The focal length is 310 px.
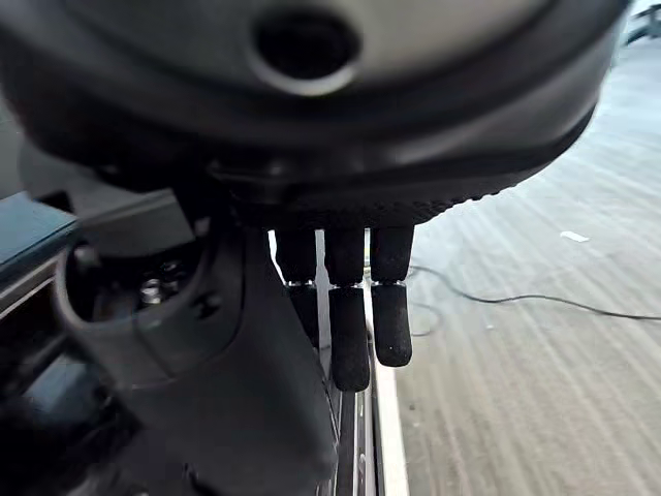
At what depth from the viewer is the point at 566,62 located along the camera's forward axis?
0.045 metres

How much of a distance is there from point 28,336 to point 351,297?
0.135 metres

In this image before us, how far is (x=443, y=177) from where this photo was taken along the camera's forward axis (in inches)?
2.43

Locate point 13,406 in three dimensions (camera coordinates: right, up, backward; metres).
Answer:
(-0.127, -0.059, -0.122)

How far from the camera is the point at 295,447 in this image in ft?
0.281

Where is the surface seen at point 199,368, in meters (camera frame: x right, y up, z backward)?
(-0.026, -0.022, -0.062)

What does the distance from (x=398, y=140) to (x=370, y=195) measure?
0.016m

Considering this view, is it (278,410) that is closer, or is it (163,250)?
(163,250)

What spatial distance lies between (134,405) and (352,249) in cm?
8.7

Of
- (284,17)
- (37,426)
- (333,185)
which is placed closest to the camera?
(284,17)

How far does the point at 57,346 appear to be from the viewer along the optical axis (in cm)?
13.5

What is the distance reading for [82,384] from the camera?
5.38 inches

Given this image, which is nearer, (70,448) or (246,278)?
(246,278)

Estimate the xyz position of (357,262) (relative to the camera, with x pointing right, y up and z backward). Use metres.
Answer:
(0.012, -0.002, -0.132)

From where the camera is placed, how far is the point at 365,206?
7.8cm

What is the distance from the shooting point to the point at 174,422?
0.218 ft

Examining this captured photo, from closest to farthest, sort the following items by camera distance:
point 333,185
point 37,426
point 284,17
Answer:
point 284,17
point 333,185
point 37,426

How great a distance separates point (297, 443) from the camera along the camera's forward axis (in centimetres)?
8.6

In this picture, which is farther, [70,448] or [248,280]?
[70,448]

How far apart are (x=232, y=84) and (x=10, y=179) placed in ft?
0.623

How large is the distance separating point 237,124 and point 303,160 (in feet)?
0.039

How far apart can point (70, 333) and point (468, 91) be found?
0.250 feet

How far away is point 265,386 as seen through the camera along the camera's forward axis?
0.243ft
